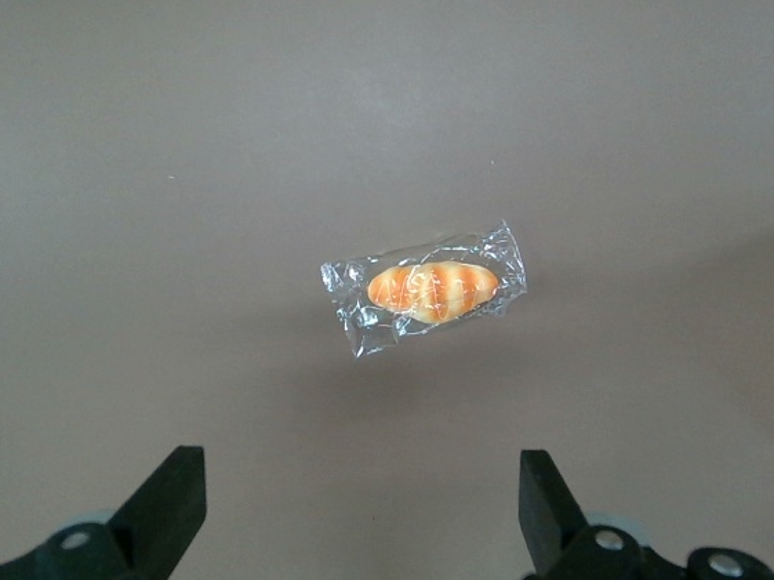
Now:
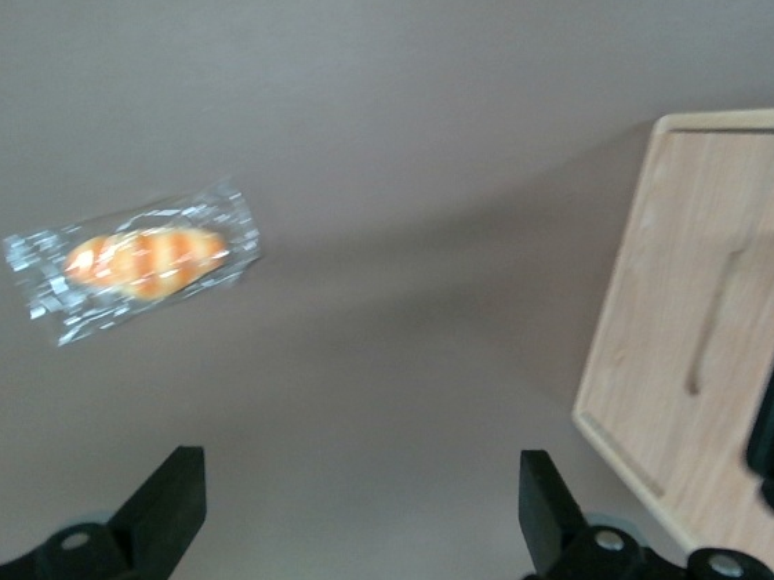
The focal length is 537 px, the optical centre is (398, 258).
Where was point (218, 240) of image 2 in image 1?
[496, 276]
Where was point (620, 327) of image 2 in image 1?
out of view
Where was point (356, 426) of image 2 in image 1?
[593, 453]
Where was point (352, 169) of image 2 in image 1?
[610, 217]
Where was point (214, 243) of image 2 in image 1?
[494, 278]
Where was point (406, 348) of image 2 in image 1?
[645, 383]
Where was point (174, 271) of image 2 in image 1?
[461, 300]
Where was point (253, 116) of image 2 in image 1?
[530, 171]
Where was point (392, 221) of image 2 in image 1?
[641, 265]
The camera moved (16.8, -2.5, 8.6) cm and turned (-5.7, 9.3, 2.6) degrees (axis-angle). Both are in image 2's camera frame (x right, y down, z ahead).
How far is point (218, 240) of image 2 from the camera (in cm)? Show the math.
Match in image 1: (496, 276)
Lens distortion: small
Corrected for the turn = (496, 276) rotated by (5.7, -9.3, -2.6) degrees = (407, 220)
Disparity in x = 407 - 218 = 189 px
Pixels from centre = 407 - 398 = 9 px
Depth = (focal length * move right - pixels from centre * move ahead) / disparity = (537 * 16.8 - 9 * 8.6) / 189 = (9021.6 - 77.4) / 189 = 8944.2 / 189 = 47.3 cm
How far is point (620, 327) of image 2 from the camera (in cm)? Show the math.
Match in image 1: out of view, so can't triangulate
Estimated depth ≈ 53.5 cm
